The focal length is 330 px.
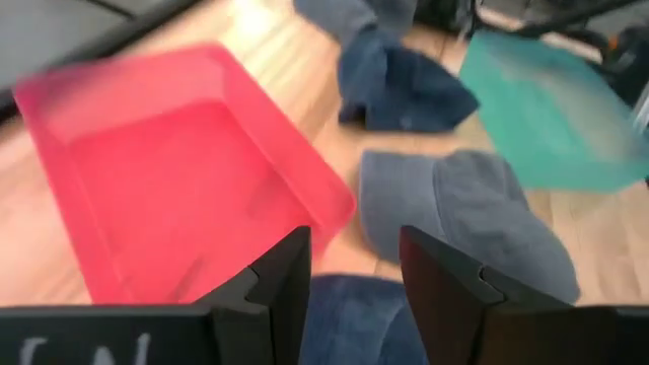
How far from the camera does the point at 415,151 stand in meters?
0.413

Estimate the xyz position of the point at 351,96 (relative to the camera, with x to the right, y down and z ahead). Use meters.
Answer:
(0.030, -0.111, 0.408)

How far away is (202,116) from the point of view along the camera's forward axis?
1.221 feet

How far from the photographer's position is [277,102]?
1.356 ft

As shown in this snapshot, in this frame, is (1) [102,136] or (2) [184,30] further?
(2) [184,30]

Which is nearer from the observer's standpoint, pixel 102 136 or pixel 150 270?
pixel 150 270

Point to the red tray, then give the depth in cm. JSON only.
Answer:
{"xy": [163, 172], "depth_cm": 31.8}

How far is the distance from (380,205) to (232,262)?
157 millimetres

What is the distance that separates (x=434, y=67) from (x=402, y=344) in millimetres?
354

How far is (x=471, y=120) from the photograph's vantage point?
478 millimetres

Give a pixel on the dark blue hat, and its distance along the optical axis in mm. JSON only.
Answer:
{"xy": [350, 323], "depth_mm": 238}

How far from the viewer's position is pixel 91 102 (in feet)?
1.036

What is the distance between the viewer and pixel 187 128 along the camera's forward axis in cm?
35.7

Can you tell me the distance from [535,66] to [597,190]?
0.245 meters

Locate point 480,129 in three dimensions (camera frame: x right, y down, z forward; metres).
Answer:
(0.220, -0.081, 0.470)

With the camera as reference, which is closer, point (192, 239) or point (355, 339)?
point (355, 339)

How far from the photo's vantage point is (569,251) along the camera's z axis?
366 millimetres

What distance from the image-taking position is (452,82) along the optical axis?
43.4 cm

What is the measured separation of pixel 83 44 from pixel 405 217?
0.421 meters
